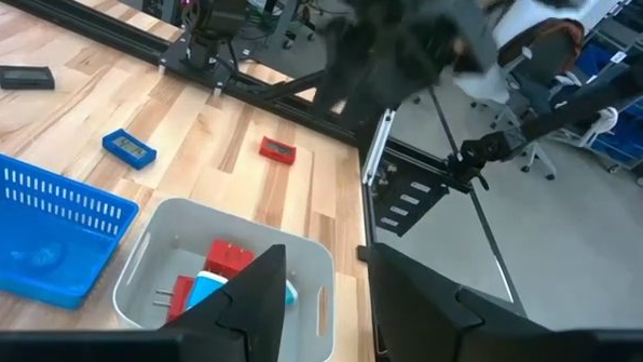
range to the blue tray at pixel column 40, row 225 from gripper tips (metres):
0.383
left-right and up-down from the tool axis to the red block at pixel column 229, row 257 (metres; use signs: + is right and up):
[-0.085, -0.128]
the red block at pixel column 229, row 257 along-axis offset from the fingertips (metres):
0.226
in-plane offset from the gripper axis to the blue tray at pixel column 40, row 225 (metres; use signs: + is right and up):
[-0.286, -0.096]
